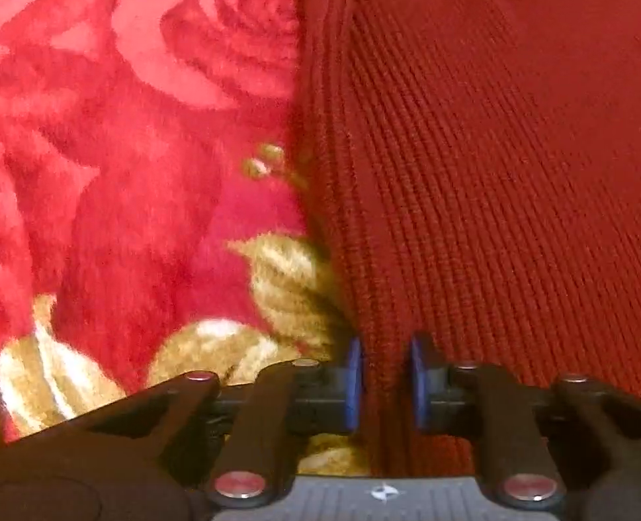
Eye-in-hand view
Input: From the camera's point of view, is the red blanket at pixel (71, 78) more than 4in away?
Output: yes
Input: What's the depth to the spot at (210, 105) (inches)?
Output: 9.5in
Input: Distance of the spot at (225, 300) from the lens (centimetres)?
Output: 20.1cm
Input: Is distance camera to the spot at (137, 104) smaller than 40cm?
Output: yes
